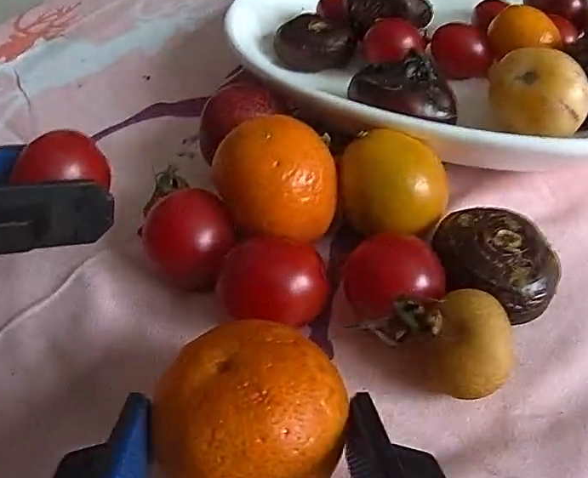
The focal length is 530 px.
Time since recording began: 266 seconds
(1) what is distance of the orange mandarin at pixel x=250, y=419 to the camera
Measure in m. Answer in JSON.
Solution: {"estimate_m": 0.098}
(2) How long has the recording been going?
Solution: 266 seconds
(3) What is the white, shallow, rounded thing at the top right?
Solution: It looks like a white plate or shallow dish.
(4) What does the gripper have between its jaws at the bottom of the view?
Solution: It has an orange citrus fruit, like a mandarin, between its jaws.
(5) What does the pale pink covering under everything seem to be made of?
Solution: It seems to be made of fabric.
